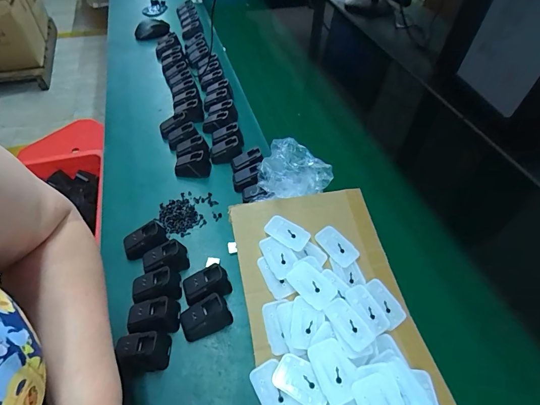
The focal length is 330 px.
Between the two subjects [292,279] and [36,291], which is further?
[292,279]

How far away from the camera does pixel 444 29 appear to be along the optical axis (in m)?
0.96

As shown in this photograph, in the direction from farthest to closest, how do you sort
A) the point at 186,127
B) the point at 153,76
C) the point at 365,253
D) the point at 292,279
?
the point at 153,76 → the point at 186,127 → the point at 365,253 → the point at 292,279

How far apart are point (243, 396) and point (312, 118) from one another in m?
1.59

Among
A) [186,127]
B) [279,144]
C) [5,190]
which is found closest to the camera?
[5,190]

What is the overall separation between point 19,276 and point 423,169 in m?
0.97

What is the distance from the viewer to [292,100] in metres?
1.82

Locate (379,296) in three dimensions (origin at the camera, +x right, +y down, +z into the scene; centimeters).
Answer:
(16.1, 13.8, 48.1)

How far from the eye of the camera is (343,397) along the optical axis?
379mm

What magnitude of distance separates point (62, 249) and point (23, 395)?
5.04 inches

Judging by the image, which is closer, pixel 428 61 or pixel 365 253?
pixel 365 253

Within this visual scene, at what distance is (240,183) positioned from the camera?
0.63 metres

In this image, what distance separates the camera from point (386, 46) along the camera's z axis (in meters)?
1.05

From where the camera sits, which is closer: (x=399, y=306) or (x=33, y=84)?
(x=399, y=306)

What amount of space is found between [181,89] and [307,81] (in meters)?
0.98

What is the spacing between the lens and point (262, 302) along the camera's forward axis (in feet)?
1.56

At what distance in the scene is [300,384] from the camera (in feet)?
1.33

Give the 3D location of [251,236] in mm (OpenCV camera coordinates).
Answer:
(-30, 53, 515)

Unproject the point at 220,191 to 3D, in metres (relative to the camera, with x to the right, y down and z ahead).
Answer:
(-0.096, -0.022, 0.630)

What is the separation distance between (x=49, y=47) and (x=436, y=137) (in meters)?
2.47

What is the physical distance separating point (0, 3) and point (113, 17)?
47.22 inches

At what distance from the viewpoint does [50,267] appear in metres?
0.27

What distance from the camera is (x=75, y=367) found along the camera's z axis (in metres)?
0.24
